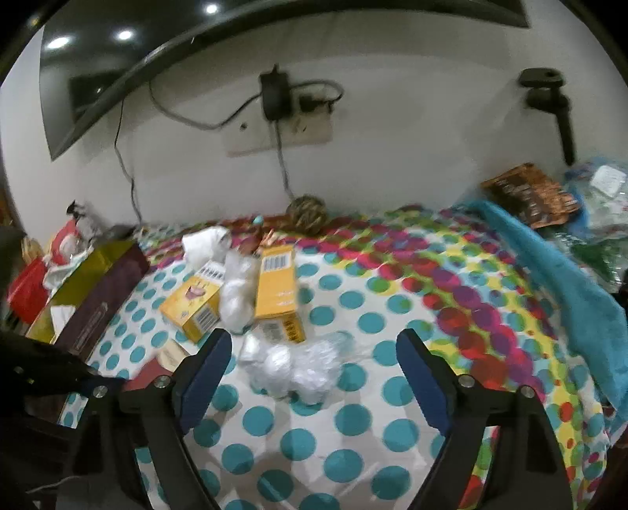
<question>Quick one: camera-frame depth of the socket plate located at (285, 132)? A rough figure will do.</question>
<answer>31 centimeters</answer>
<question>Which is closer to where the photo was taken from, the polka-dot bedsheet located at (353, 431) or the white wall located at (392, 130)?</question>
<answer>The polka-dot bedsheet</answer>
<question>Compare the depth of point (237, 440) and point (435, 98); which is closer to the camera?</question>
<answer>Point (237, 440)</answer>
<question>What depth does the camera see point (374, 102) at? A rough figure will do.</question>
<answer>27 centimeters</answer>
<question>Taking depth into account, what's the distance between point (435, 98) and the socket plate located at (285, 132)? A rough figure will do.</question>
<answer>23 centimeters</answer>
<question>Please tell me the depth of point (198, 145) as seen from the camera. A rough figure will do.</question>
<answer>35 centimeters</answer>
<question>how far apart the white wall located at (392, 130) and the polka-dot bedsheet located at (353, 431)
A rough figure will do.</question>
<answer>35 centimeters</answer>
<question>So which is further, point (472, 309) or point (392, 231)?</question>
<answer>Point (392, 231)</answer>
